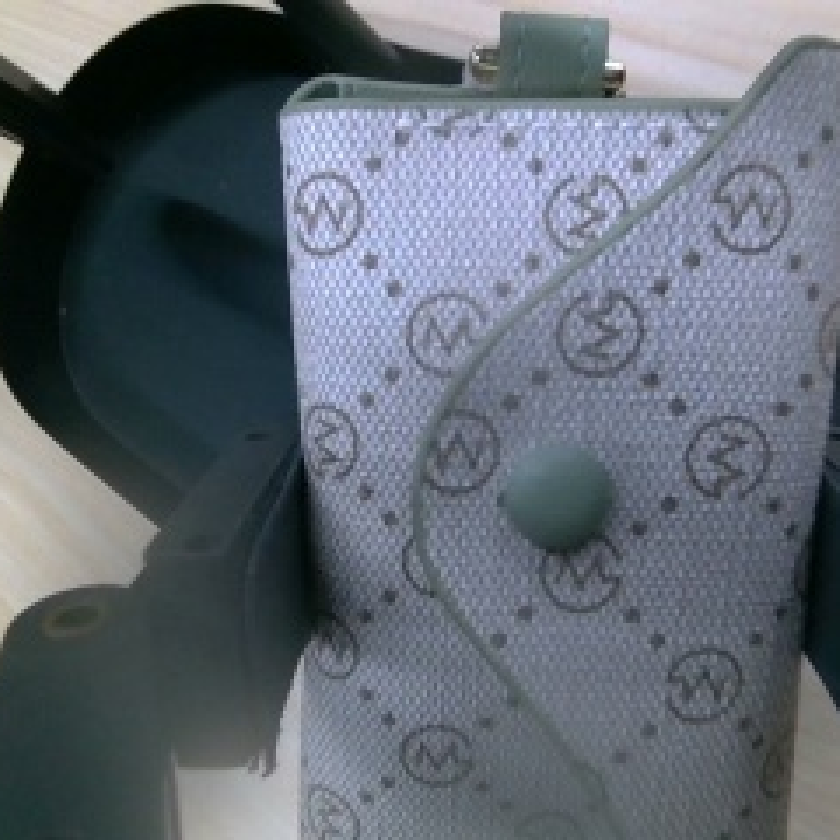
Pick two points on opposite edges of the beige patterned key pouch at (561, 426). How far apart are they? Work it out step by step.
Physical span ≈ 5.2 cm
Opposite edges: (302, 426), (824, 426)
Span in the image = 824 − 302 = 522 px
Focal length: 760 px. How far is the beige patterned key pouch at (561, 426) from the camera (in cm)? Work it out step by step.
Distance from the camera = focal length × physical span / span in the image = 760 × 5.2 / 522 = 7.6 cm
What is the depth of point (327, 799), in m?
0.085
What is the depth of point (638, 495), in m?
0.074
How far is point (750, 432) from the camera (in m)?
0.072
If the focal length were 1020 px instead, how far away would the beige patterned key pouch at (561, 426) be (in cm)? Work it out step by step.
Distance from the camera = focal length × physical span / span in the image = 1020 × 5.2 / 522 = 10.2 cm
